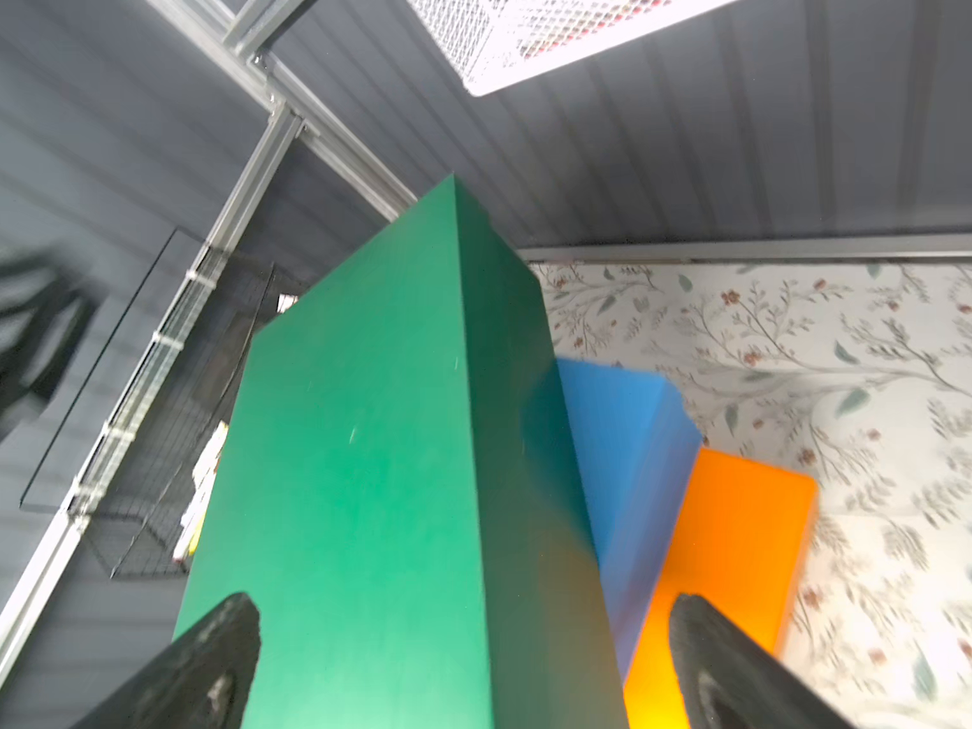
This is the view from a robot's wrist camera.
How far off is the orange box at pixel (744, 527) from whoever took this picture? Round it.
~31 cm
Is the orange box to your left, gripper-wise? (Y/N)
N
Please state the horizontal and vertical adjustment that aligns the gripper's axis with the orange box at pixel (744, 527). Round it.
right: 20 cm and down: 14 cm
